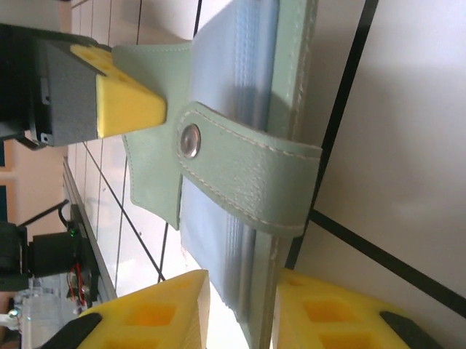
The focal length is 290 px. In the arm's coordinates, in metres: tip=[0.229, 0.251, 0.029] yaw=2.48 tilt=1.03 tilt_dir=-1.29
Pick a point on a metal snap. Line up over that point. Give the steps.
Metal snap: at (190, 142)
Spot straight below the gripper: (239, 283)
Gap right in the picture ≈ 0.003 m
Gap up in the picture ≈ 0.044 m
Picture right, in the arm's axes = (cos(yaw), sin(yaw)) = (cos(2.48), sin(2.48)) = (-0.789, 0.614)
Picture up, in the arm's axes = (-sin(yaw), cos(yaw)) = (-0.614, -0.789)
Move = gap right × picture right + gap up × picture up = 0.003 × (-0.789, 0.614) + 0.044 × (-0.614, -0.789) = (-0.029, -0.033) m
Target = tip + move = (0.229, 0.251) + (-0.029, -0.033) = (0.200, 0.218) m
Length of the move = √((-0.029)² + (-0.033)²) = 0.044 m
Lined up before moving (within 0.02 m)? 0.044 ≥ 0.02, so no
